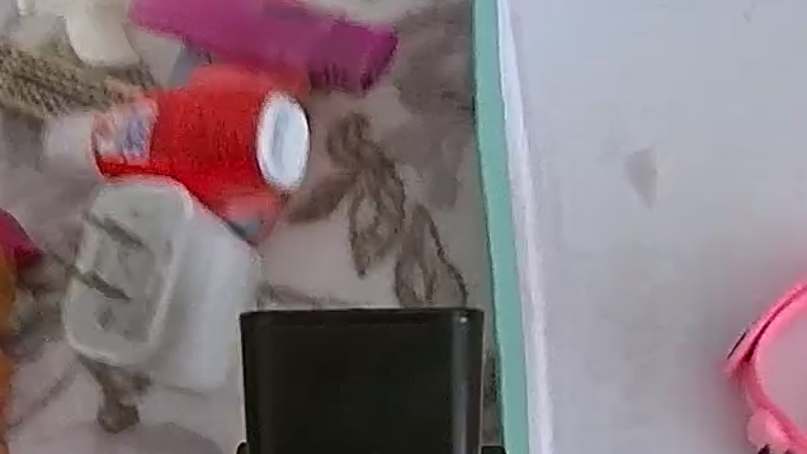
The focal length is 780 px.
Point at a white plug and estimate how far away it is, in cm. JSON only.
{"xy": [157, 299], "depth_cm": 16.5}
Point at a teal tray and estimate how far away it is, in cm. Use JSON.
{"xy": [494, 180], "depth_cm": 16.2}
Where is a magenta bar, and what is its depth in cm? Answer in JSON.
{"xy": [267, 28], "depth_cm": 19.4}
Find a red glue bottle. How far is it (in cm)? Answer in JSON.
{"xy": [207, 137], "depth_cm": 17.4}
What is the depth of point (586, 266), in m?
0.18
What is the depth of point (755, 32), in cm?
18.2
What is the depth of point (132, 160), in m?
0.18
